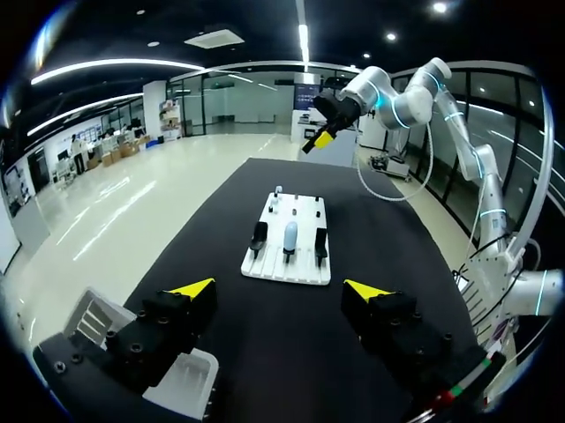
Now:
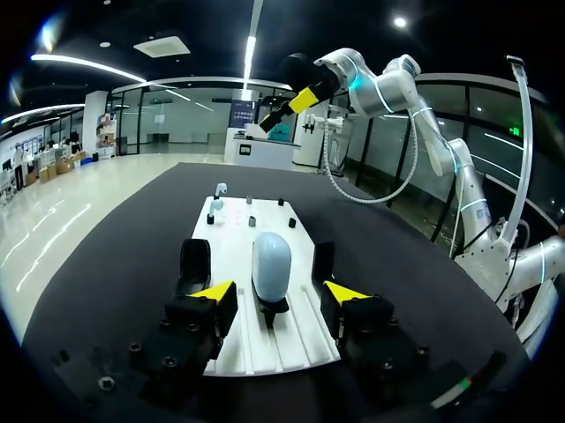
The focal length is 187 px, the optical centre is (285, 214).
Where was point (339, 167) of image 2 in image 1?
[401, 153]
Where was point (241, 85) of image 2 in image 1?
[302, 67]
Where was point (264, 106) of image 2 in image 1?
[327, 87]
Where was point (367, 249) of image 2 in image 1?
[363, 237]
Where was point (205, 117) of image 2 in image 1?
[270, 98]
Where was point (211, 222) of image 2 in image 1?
[271, 211]
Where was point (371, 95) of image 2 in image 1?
[389, 114]
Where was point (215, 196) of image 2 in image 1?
[275, 194]
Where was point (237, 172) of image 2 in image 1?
[294, 168]
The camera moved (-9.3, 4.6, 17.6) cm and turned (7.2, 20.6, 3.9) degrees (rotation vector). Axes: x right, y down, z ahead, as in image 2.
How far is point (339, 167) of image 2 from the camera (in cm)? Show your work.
In image 1: (401, 153)
Lens distortion: too large to triangulate
Depth by eye ≈ 329.6 cm
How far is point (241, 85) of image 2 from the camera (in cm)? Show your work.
In image 1: (302, 67)
Lens distortion: too large to triangulate
Depth by eye ≈ 410.9 cm
